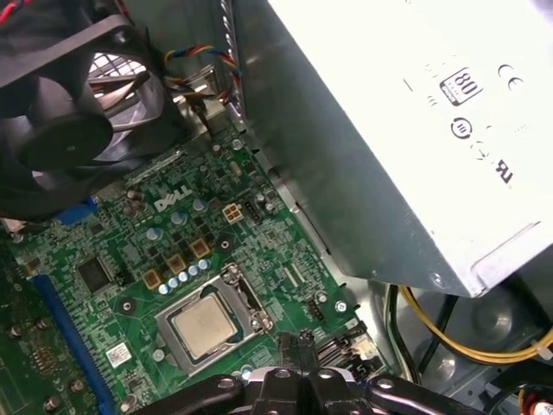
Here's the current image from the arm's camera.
<question>From this vantage point, how far off is the green motherboard @ (129, 260)?</question>
<answer>22.8 cm.</answer>
<question>Estimate the distance between the camera and the silver-grey cpu @ (205, 327).</question>
<answer>21.9 cm.</answer>
<question>Is the distance from the camera to the point at (261, 124) greater than the distance to the point at (510, 122)? (Y/N)</question>
<answer>Y.</answer>
<question>Which is further off, the point at (327, 19) or the point at (274, 250)?</question>
<answer>The point at (274, 250).</answer>
<question>I want to know how far the point at (213, 209) is from the camera.</question>
<answer>23.4 cm.</answer>
<question>Identify whichever of the point at (537, 224) and the point at (414, 337) lies farther from the camera.</question>
<answer>The point at (414, 337).</answer>
<question>I need the actual distance from the silver-grey cpu @ (205, 327) to the green motherboard @ (129, 260), not the on-screen one.</question>
<answer>6.8 cm.</answer>
<question>Compute the norm of the vector from the point at (510, 122) to the point at (261, 124).</question>
<answer>13.6 cm.</answer>
